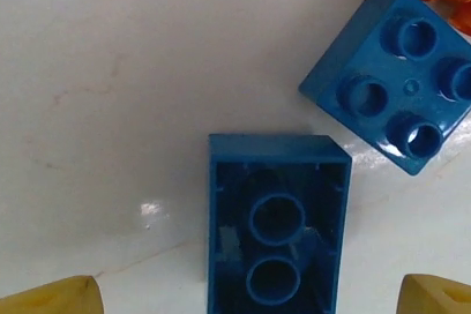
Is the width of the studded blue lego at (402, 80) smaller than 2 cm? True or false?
False
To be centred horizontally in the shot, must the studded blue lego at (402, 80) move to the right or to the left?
Left
